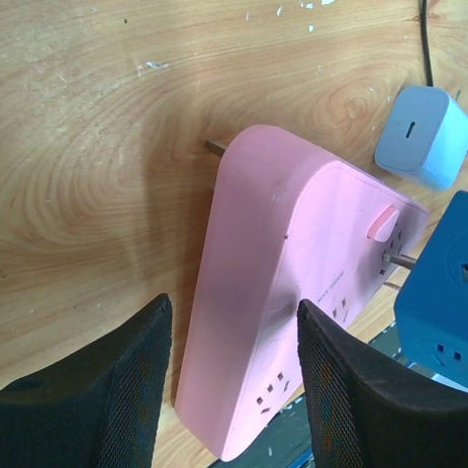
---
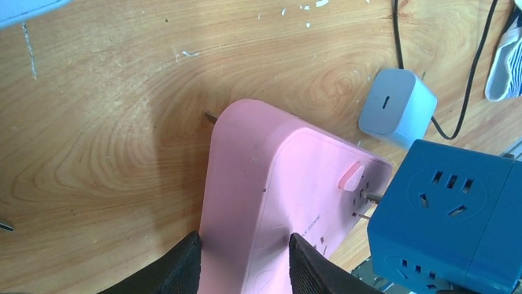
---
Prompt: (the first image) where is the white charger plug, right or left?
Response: right

